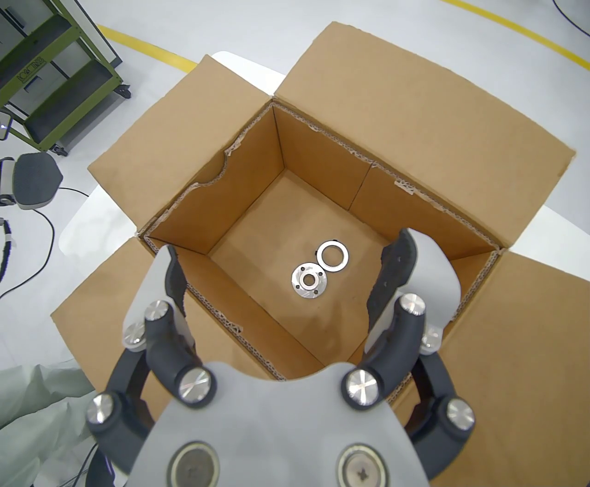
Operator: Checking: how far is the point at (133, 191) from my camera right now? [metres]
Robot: about 0.261 m
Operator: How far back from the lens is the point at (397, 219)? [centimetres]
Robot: about 29.3 cm
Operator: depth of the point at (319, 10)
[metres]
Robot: about 1.447 m
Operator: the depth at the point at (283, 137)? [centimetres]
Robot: about 32.2 cm
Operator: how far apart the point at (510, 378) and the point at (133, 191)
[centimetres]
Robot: about 40.4 cm
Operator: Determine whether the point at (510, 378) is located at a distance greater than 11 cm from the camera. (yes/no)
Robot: yes
